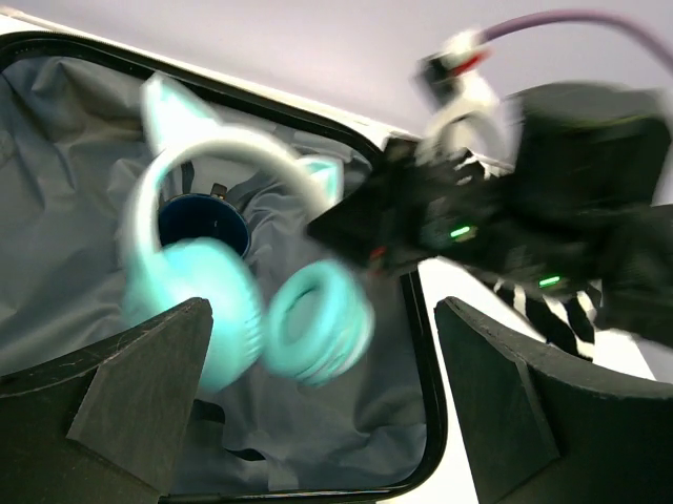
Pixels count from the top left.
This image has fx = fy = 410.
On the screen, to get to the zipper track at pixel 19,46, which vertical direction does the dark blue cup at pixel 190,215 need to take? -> up
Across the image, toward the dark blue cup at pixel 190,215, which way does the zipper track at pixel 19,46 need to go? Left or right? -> right
